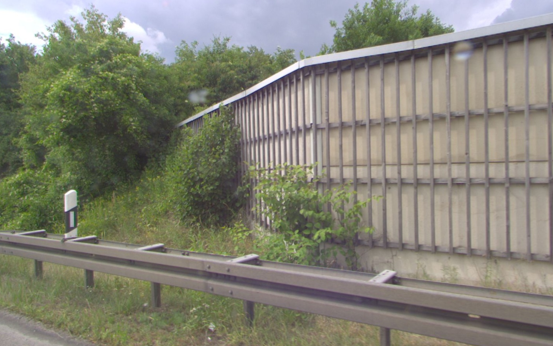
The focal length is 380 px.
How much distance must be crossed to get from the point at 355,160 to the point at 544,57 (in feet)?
7.79

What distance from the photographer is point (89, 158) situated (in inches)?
492

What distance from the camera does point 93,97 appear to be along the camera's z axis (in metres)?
11.0

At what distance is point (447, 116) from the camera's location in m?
4.49

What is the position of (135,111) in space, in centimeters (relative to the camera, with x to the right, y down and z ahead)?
(-413, -175, 1151)

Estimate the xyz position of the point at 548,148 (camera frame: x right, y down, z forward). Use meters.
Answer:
(2.92, -0.26, 4.03)

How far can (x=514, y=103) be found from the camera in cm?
420

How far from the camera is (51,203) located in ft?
36.2

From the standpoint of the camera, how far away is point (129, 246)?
28.1 ft

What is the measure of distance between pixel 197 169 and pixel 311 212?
3.37 meters

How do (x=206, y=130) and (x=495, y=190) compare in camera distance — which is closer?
(x=495, y=190)

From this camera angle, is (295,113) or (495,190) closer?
(495,190)

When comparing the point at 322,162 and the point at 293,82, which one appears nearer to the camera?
the point at 322,162

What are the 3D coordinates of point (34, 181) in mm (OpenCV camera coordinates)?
(-6820, 235, 11156)

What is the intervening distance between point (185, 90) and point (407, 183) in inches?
442

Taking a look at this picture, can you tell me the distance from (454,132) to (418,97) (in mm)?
604

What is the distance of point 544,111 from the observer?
4.05 m

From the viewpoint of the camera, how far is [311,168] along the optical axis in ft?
18.5

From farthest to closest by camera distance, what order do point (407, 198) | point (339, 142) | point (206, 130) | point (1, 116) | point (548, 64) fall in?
point (1, 116)
point (206, 130)
point (339, 142)
point (407, 198)
point (548, 64)

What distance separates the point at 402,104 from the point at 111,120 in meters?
9.38

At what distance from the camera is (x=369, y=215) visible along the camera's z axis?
503 centimetres

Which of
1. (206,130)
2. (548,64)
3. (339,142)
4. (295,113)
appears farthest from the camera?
(206,130)

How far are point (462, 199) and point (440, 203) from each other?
0.26m
